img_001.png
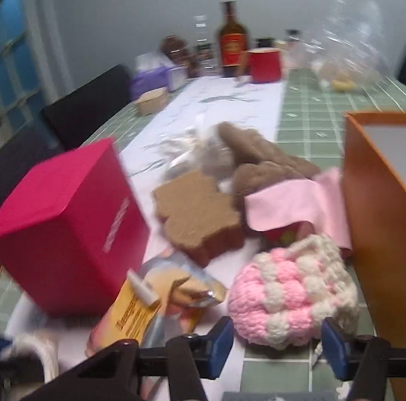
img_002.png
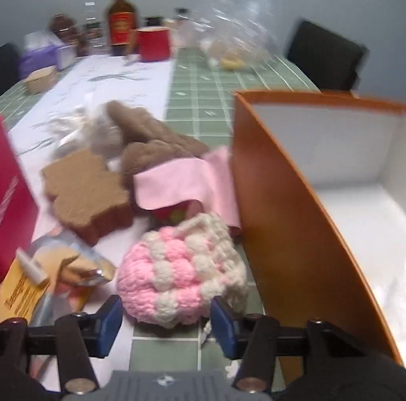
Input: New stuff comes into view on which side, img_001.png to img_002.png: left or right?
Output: right
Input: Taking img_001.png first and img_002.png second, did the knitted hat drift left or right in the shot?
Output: left
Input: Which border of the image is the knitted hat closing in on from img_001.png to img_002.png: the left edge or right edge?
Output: left edge
